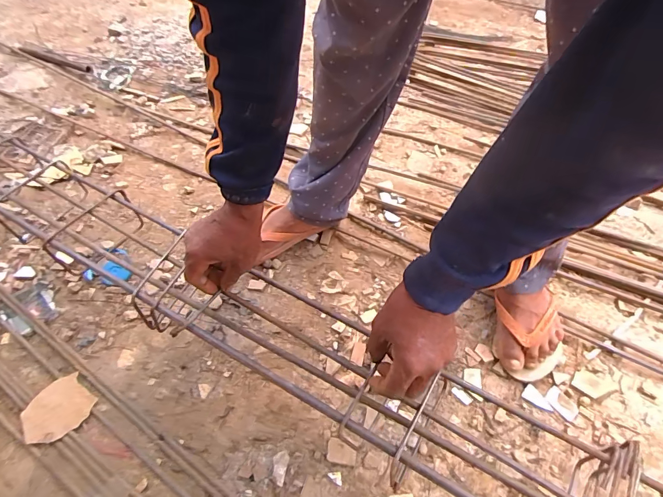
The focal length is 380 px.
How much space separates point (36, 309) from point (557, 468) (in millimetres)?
903

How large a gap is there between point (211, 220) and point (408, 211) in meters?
0.495

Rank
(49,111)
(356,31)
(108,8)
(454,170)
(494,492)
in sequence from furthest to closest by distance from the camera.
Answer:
(108,8)
(49,111)
(454,170)
(494,492)
(356,31)

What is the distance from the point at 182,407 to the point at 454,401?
1.410 feet

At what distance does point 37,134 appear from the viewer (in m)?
1.014

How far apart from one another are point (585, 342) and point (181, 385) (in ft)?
2.226

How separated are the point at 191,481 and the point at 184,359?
183 mm

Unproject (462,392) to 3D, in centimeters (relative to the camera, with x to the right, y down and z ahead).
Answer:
(21.1, 23.1, 61.1)

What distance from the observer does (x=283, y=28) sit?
1.105 ft

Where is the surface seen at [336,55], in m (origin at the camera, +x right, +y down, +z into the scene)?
(0.007, -0.255, 0.502)

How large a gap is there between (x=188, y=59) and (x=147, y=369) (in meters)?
1.016

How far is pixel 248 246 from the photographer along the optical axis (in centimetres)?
44.3

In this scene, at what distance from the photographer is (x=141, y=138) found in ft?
3.348

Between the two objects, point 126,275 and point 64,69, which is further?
point 64,69

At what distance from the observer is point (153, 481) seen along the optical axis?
532 millimetres

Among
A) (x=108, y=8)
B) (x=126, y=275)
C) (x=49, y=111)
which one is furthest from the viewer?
(x=108, y=8)

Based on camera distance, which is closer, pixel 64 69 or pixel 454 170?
pixel 454 170

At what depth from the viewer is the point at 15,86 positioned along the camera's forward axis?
3.887 ft

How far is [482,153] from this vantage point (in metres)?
0.937

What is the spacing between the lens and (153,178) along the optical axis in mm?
917

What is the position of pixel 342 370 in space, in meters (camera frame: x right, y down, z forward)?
(0.018, 0.200, 0.626)

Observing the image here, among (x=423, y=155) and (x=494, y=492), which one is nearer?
(x=494, y=492)

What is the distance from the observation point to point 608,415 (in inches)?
22.77
